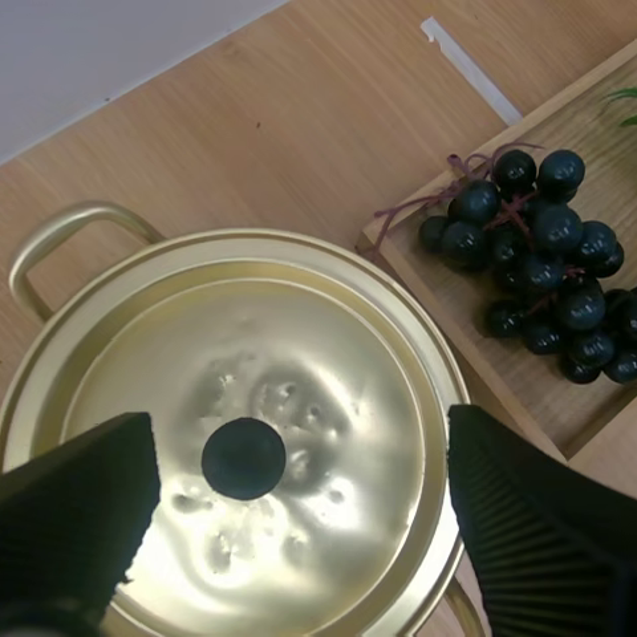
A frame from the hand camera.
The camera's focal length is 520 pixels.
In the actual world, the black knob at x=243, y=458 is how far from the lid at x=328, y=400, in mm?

about 43 millimetres

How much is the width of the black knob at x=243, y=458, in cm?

about 2.6 centimetres

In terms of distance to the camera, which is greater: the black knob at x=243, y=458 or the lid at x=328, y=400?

the lid

